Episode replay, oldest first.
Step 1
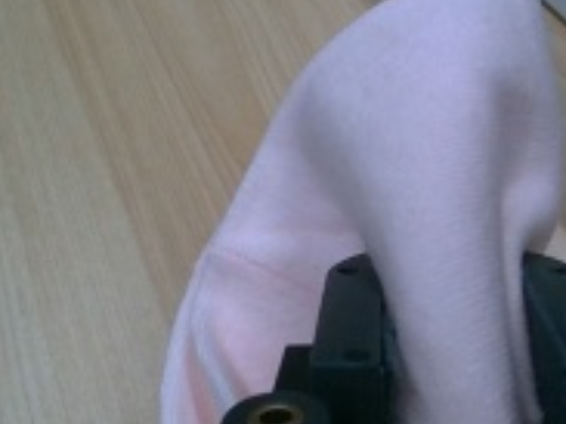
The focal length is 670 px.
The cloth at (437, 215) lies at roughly 8.4 cm from the camera.
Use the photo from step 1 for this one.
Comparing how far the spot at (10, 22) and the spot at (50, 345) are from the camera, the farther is the spot at (10, 22).
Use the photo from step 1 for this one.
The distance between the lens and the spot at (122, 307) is 17.5 cm.
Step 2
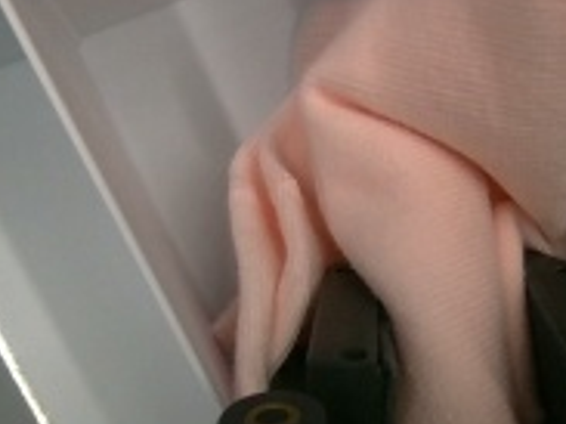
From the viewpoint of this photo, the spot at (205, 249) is 12.2 cm away.
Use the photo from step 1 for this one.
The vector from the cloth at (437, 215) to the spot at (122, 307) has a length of 11.1 cm.
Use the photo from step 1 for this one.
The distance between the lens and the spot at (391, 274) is 8.6 cm.
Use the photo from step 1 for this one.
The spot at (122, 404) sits 15.9 cm from the camera.
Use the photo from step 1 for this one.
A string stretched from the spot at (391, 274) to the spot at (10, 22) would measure 20.5 cm.
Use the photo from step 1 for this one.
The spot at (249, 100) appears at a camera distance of 21.3 cm.
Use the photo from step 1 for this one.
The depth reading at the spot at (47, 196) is 20.0 cm.
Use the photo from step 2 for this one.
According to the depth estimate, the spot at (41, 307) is 12.1 cm from the camera.
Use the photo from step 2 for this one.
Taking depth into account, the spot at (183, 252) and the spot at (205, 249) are 0.4 cm apart.
